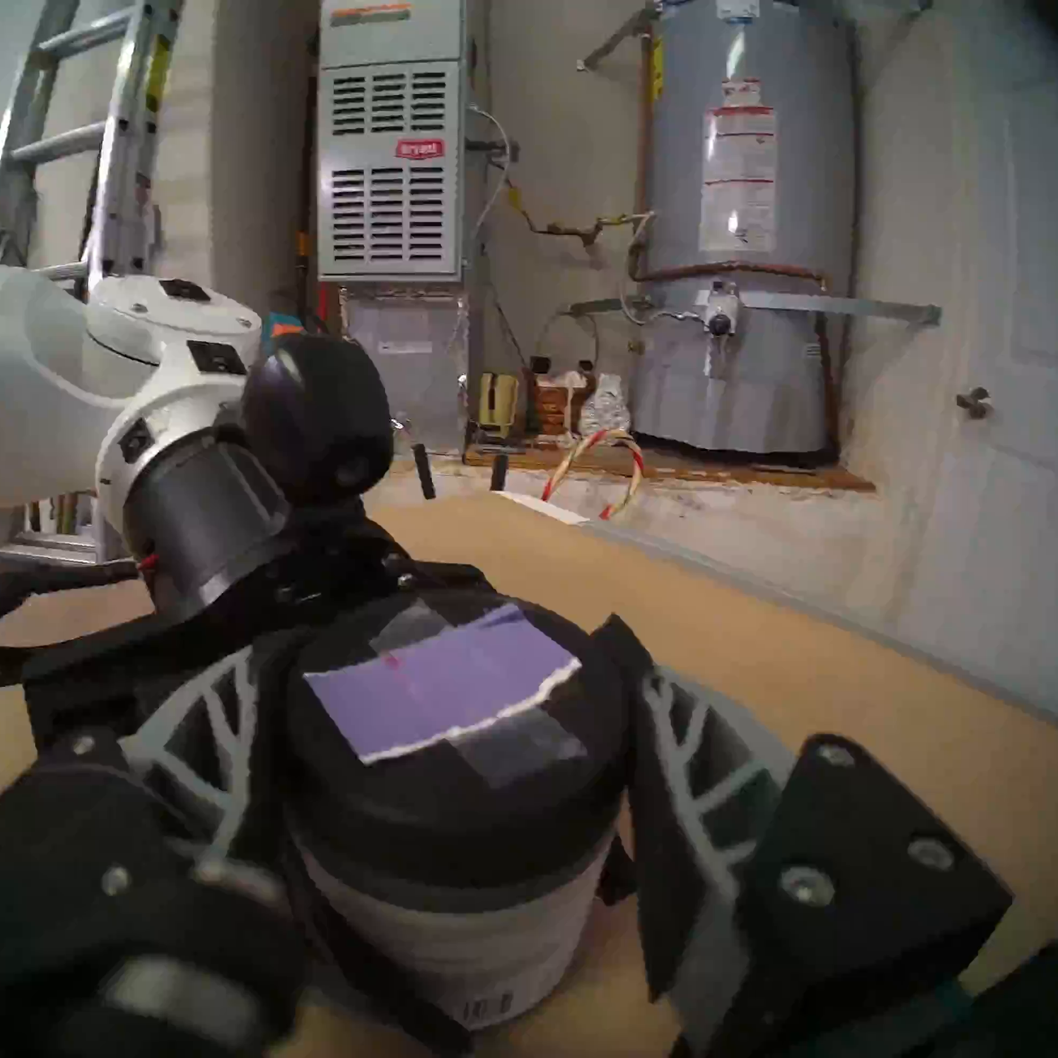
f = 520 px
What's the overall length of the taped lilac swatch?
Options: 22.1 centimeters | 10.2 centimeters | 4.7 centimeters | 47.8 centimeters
4.7 centimeters
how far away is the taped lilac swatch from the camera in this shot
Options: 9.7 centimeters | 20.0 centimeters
9.7 centimeters
